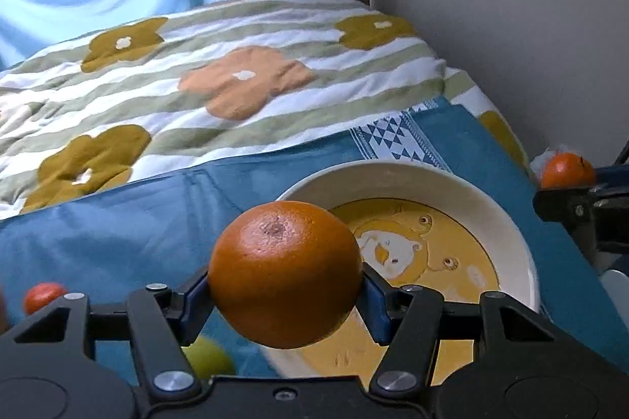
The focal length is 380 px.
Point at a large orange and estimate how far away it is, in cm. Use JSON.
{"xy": [285, 270], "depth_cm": 11.3}
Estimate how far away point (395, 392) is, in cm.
5.8
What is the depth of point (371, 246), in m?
0.274
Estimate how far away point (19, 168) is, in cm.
67.3
